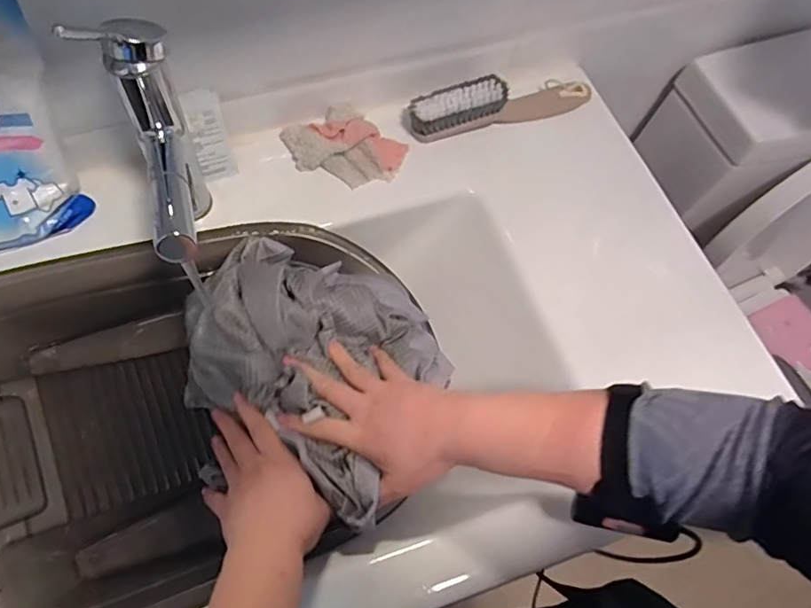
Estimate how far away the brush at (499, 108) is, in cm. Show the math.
Edges: (406, 122), (589, 86)
Actual size parallel to the image plane ≈ 20.9 cm
Size in pixels = sqrt((589 - 406)^2 + (122 - 86)^2) = 187 px
Focal length ≈ 540 px
Distance from the camera = focal length * actual size / size in pixels = 540 * 20.9 / 187 = 60.4 cm
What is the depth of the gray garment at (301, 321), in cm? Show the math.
Edges: (247, 238), (448, 386)
Actual size parallel to the image plane ≈ 23.1 cm
Size in pixels = sqrt((448 - 247)^2 + (386 - 238)^2) = 250 px
Distance from the camera = focal length * actual size / size in pixels = 540 * 23.1 / 250 = 49.9 cm
